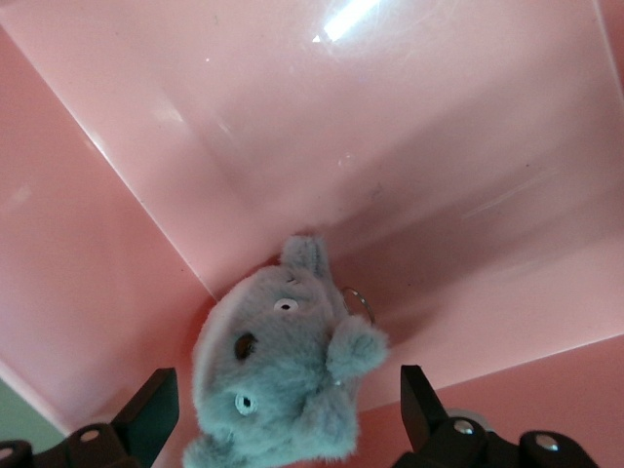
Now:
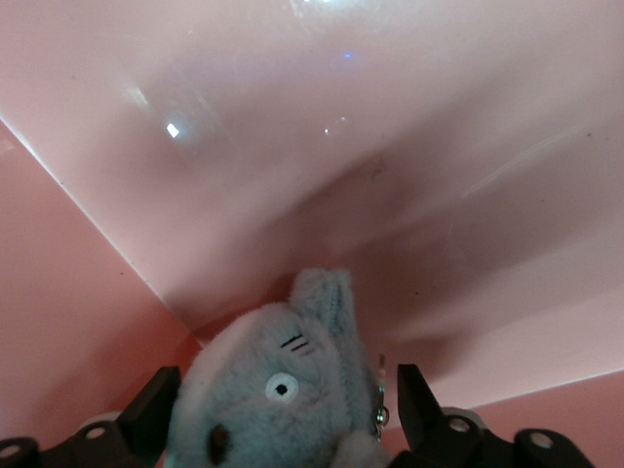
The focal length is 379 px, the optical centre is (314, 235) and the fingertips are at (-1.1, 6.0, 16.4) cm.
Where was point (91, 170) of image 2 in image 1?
[162, 189]
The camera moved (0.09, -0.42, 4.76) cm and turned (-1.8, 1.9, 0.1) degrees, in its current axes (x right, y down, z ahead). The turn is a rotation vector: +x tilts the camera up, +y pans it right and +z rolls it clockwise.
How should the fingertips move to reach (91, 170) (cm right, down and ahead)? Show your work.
Same point in image 1: (162, 189)
Lens distortion: small
Without the rotation = (162, 189) rotated by (1.8, -1.9, -0.1) degrees = (146, 176)
Parallax in x = 146 - 91 = 55 px
Pixels from centre = 146 - 314 = -168 px
Depth = (focal length * move right - pixels from centre * move ahead) / parallax = (379 * 0.09 - (-168) * 4.76) / 55 = (34.11 - (-799.68)) / 55 = 833.79 / 55 = 15.2 cm
Right of the camera ≈ -9.1 cm
Down from the camera ≈ -2.7 cm
From the fingertips = (right, down, depth) - fingertips = (-9.1, -2.7, 15.2) - (-1.1, 6.0, 16.4) = (-8.0, -8.7, -1.2) cm
Would the fingertips close on that exact spot? no
